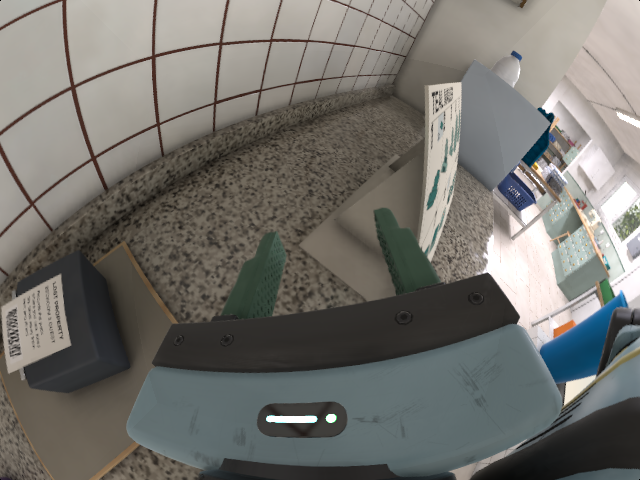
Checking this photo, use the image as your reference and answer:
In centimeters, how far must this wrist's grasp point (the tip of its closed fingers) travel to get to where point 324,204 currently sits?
26.7

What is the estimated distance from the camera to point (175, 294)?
0.839ft

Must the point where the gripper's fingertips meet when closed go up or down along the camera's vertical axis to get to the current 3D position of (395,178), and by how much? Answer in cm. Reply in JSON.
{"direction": "up", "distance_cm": 7.3}

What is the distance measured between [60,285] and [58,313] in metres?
0.029

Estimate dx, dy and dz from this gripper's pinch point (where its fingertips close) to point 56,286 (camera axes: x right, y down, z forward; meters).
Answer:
(-0.265, 0.050, -0.022)

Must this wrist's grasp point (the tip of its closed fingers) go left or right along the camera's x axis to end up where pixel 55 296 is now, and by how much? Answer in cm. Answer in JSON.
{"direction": "left", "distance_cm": 26.1}

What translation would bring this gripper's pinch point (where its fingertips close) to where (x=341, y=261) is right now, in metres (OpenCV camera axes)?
(0.027, 0.036, 0.201)

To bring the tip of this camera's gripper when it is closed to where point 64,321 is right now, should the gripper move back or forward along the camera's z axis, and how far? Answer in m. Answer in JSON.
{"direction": "back", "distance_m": 0.032}

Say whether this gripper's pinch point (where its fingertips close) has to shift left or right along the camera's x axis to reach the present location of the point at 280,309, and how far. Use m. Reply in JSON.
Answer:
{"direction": "left", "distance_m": 0.054}

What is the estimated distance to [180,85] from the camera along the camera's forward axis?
246mm

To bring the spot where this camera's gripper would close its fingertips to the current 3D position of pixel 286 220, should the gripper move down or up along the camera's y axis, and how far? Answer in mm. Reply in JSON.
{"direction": "up", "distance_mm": 26}

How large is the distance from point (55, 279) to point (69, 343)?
0.233 feet

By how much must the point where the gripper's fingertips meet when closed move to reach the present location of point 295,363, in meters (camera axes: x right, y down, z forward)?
(-0.011, 0.034, -0.100)

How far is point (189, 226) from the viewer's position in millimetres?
312

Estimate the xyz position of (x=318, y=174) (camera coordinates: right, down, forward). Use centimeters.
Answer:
(-0.3, -12.7, 45.5)

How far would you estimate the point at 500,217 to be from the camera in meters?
2.619

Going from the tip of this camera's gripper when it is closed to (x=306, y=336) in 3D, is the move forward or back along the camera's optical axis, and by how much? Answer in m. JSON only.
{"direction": "back", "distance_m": 0.093}

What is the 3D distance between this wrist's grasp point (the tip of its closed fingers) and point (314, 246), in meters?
0.203

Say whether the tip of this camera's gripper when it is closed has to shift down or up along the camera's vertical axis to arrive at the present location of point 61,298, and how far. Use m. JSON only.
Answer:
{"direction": "down", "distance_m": 0.060}
